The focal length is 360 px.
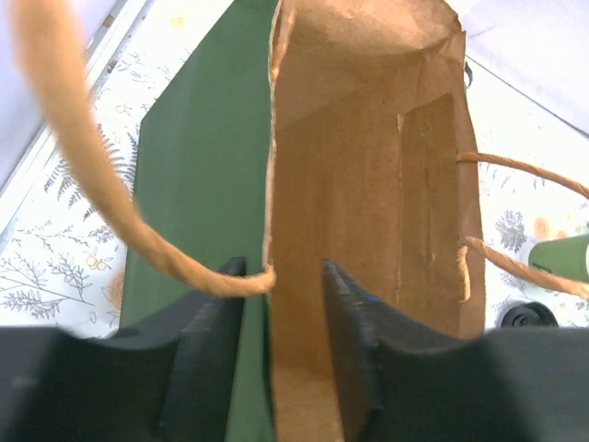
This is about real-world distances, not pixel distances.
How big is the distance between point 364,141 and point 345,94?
0.036 meters

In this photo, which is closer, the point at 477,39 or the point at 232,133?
the point at 232,133

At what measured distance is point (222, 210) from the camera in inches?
6.23

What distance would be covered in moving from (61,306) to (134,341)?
0.336 m

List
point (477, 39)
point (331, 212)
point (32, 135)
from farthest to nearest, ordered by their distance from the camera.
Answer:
point (477, 39) > point (32, 135) > point (331, 212)

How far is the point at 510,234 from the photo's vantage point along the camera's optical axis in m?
0.512

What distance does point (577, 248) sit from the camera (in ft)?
1.422

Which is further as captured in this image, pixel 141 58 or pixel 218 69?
pixel 141 58

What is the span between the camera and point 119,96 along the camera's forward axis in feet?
1.250

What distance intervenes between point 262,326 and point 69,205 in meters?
0.318

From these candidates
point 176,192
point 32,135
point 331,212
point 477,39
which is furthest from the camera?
point 477,39

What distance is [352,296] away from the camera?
0.101 metres

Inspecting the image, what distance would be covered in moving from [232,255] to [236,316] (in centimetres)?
3.0

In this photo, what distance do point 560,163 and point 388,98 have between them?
490mm

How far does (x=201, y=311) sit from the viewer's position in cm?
8.9

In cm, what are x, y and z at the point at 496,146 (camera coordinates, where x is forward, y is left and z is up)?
(52.5, -30.7, 11.4)

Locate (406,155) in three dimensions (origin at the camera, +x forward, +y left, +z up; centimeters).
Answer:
(22.4, -7.4, 4.3)

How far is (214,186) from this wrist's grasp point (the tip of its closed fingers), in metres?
0.052

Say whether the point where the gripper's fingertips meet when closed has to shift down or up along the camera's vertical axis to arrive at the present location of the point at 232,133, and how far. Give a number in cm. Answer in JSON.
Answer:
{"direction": "up", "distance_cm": 5.8}

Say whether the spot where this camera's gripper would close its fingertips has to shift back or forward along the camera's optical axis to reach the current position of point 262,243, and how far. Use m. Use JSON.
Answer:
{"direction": "back", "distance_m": 0.021}

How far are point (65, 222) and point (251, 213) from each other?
0.971ft

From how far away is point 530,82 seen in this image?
55.1cm

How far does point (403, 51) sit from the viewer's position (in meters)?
0.213

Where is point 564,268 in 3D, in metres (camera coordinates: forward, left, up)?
(0.445, -0.346, -0.055)

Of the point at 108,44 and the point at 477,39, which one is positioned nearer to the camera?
the point at 108,44

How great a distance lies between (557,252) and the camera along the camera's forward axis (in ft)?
1.505

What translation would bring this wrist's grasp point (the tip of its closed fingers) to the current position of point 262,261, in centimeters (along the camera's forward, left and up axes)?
(-2.3, 0.7, 0.5)
